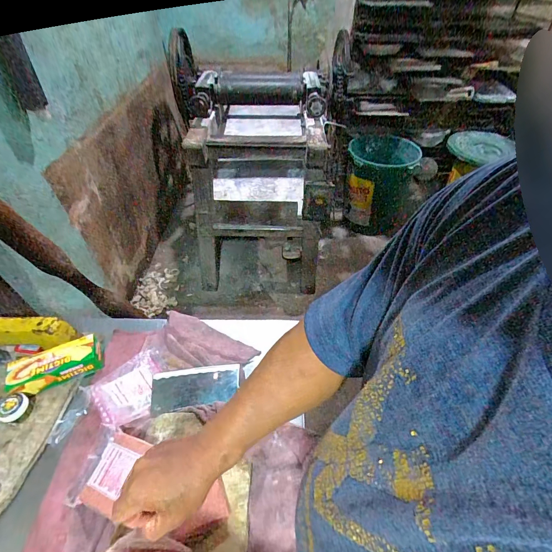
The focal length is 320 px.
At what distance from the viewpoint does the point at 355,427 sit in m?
0.293

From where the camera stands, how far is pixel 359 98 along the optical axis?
161.5 cm

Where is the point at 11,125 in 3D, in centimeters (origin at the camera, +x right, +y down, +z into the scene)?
(-79.4, -45.3, 96.7)

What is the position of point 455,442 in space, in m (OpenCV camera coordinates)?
(0.106, 0.098, 0.190)

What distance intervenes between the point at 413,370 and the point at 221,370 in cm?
50.2

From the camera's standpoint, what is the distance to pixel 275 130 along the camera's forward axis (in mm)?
1922

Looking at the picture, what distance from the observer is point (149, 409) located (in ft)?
2.017

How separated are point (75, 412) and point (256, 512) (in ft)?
1.231

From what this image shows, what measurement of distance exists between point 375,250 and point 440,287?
2.054 metres

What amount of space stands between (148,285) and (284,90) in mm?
1292

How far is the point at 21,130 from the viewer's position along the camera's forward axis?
1008 mm

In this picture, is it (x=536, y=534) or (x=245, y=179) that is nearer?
(x=536, y=534)

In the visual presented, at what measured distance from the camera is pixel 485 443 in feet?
0.558

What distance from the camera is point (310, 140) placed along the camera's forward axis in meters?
1.336

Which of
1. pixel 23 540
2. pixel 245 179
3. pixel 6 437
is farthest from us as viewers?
pixel 245 179

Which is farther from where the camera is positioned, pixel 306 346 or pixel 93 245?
pixel 93 245

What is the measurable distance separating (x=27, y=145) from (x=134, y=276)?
3.195ft

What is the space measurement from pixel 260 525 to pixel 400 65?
2050 millimetres

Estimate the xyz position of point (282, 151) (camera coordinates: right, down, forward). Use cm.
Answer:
(2.8, -55.1, 142.3)

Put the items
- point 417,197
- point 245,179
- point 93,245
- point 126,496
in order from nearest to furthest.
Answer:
point 126,496, point 93,245, point 245,179, point 417,197

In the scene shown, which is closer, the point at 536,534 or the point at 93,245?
the point at 536,534

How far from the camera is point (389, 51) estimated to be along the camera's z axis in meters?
1.649

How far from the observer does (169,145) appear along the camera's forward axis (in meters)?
1.860
